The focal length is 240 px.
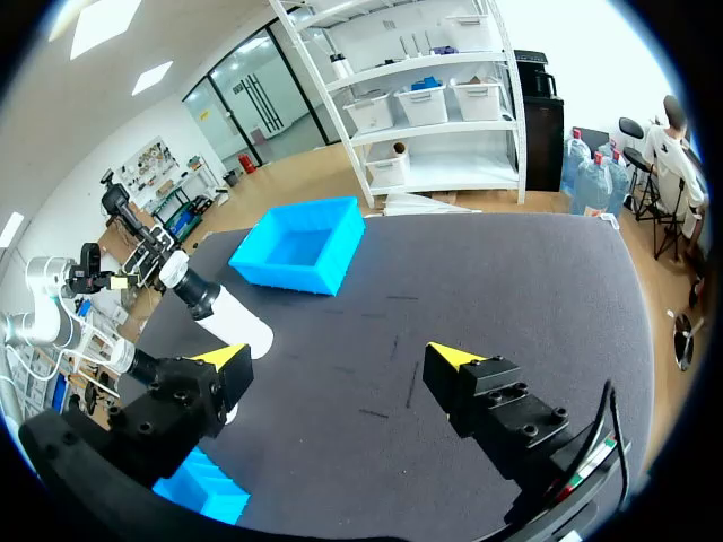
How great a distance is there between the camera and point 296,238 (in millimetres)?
517

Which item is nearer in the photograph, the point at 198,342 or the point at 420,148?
the point at 198,342

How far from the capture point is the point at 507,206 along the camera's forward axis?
1.268 meters

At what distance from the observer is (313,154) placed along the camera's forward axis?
3.309 meters

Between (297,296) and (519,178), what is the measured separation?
1.486m

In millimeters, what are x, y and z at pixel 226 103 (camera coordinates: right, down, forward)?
(-2207, -2923, 3182)

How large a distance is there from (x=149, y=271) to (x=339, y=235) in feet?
12.264

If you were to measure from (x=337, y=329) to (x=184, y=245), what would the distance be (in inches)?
152.50

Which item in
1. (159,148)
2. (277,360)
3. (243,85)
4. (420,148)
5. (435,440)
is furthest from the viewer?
(159,148)

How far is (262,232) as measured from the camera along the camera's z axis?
19.69 inches

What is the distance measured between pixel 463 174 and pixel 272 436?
169.8cm

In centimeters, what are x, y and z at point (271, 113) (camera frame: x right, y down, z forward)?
(-123.4, -243.4, 315.4)

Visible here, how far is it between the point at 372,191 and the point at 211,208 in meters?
3.368

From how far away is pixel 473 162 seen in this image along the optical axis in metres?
1.469

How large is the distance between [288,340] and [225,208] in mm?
3675

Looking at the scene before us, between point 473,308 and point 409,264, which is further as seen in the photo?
point 409,264

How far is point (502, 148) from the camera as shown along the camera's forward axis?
4.569 ft

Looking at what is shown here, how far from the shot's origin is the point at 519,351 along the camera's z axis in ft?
0.696

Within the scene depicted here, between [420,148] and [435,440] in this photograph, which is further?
[420,148]

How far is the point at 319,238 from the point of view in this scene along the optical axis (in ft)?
1.586

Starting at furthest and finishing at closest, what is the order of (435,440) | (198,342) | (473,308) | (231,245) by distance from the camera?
(231,245), (198,342), (473,308), (435,440)

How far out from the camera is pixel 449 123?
3.538 ft

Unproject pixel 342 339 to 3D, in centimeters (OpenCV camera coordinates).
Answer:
(-0.8, 10.3, 31.9)
